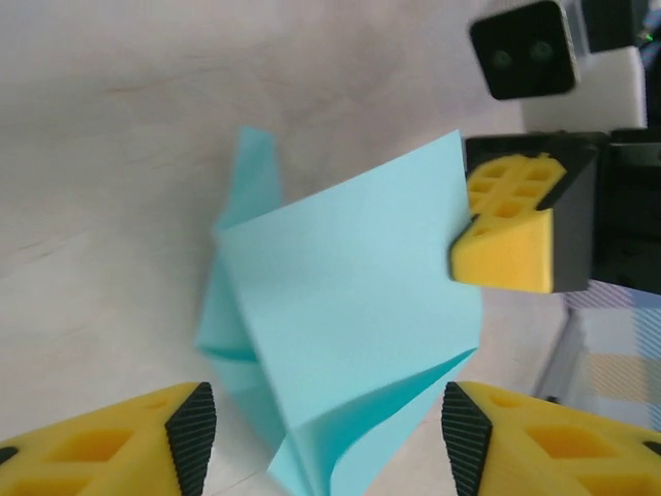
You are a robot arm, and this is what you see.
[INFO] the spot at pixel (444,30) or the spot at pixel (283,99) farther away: the spot at pixel (444,30)
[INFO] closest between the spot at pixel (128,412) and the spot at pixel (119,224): the spot at pixel (128,412)
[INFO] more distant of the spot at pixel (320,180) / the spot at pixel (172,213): the spot at pixel (320,180)
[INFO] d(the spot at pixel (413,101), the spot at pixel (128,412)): 0.310m
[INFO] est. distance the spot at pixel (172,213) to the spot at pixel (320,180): 0.094m
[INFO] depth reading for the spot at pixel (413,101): 0.324m
